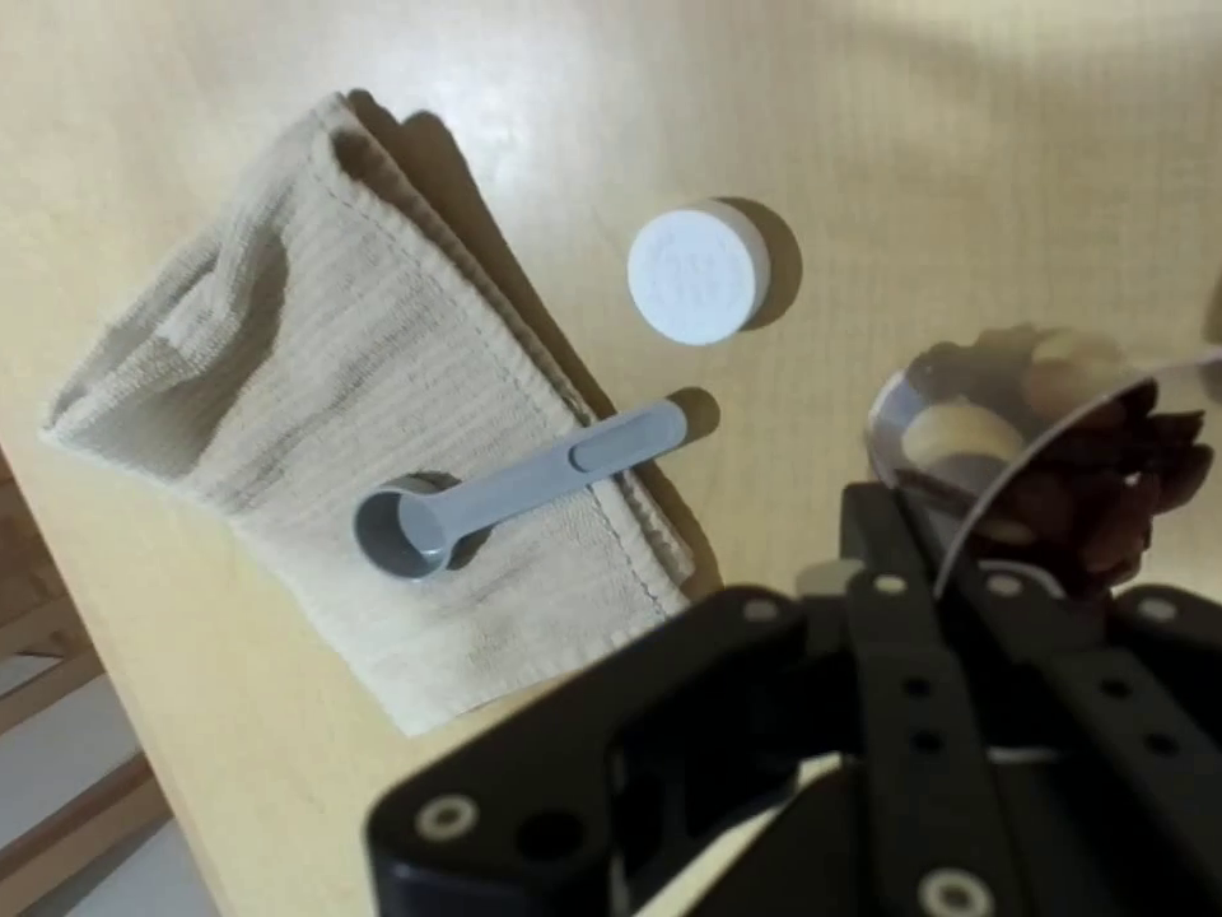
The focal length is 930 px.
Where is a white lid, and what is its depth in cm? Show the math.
Location: (698, 277)
Edges: (632, 297), (770, 251)
Apparent size = sqrt((770 - 632)^2 + (297 - 251)^2) = 145 px
Real size: about 4.7 cm
Depth = focal length * real size / apparent size = 930 * 4.7 / 145 = 30.1 cm
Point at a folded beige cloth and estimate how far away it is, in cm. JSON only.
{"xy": [293, 357], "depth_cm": 35.9}
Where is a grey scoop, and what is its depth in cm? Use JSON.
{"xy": [522, 482], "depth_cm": 34.3}
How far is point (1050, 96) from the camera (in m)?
0.260
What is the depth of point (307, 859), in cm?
54.5
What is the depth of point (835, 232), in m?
0.294
